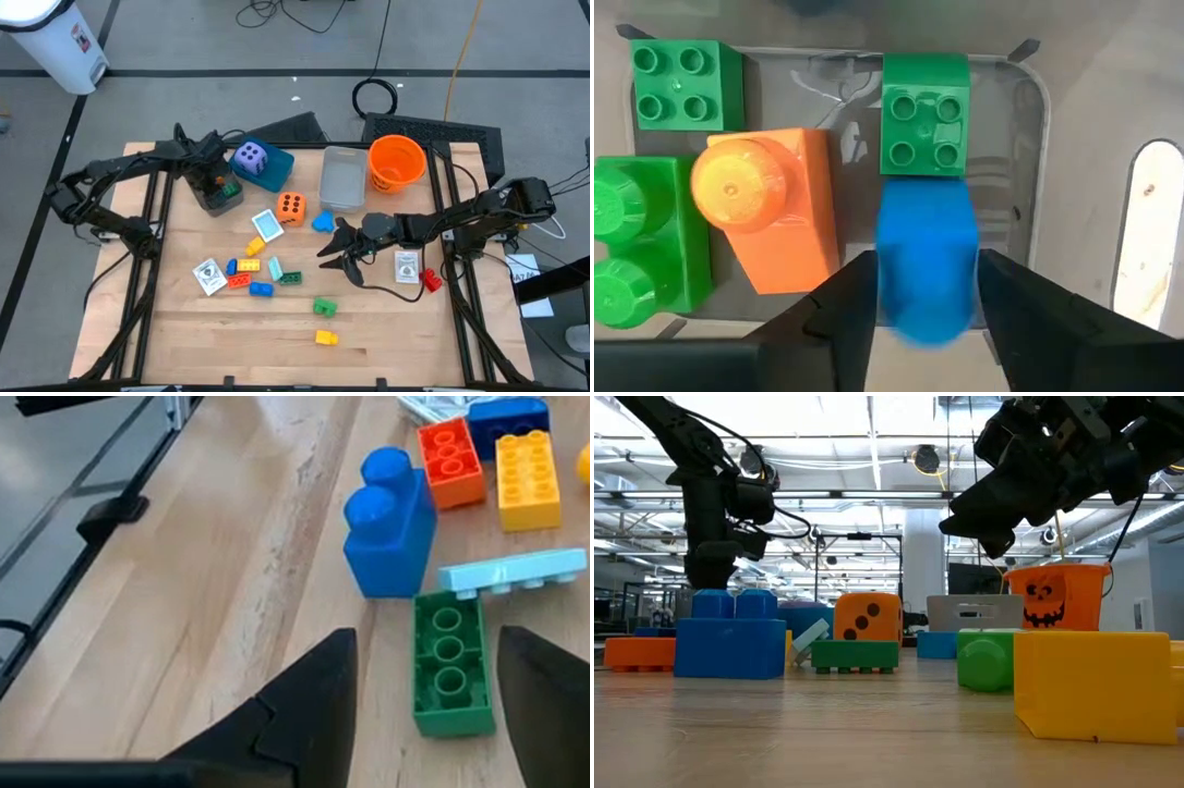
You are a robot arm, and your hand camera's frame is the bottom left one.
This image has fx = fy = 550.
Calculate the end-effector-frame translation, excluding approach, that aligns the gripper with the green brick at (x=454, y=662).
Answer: 2.3cm right and 6.8cm down in the gripper's own frame.
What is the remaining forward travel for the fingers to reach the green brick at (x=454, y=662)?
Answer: About 10.5cm, forward only.
